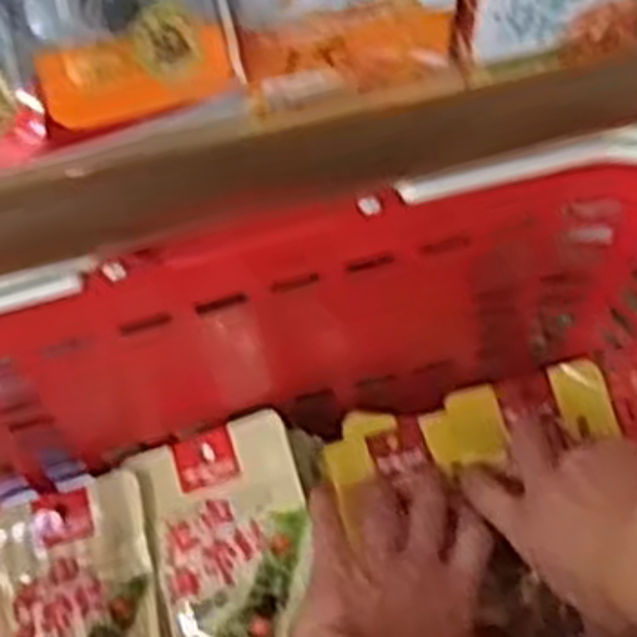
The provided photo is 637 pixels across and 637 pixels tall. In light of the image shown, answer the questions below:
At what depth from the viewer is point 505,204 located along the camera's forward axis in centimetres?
54.6

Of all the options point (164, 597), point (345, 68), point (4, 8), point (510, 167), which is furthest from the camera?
point (164, 597)

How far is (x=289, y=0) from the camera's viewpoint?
1.358ft

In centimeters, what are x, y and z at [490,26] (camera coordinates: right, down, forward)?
(6.3, -10.7, 43.6)

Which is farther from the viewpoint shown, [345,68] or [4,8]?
[345,68]

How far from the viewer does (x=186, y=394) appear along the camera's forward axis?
2.240 feet

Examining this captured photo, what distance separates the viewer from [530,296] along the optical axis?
2.206 ft

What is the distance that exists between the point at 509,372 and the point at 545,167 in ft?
0.634

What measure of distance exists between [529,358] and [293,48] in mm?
324

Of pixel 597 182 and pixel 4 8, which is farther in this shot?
pixel 597 182

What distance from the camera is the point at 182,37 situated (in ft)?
1.340

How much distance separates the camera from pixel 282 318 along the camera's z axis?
675mm

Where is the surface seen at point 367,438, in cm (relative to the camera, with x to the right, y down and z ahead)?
(2.9, 6.9, 70.7)

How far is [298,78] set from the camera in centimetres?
44.9

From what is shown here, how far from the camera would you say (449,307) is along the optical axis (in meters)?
0.671

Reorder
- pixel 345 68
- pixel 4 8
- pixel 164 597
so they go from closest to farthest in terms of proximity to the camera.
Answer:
pixel 4 8 < pixel 345 68 < pixel 164 597

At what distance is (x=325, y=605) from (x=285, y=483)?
116 mm

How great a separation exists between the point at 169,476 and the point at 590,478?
0.766 ft

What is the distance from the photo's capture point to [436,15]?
44.0 centimetres

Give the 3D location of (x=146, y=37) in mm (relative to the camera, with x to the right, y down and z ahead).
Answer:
(-58, -94, 402)

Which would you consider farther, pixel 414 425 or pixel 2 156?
pixel 414 425

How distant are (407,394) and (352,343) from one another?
0.163 ft

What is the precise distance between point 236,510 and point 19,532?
12.1cm
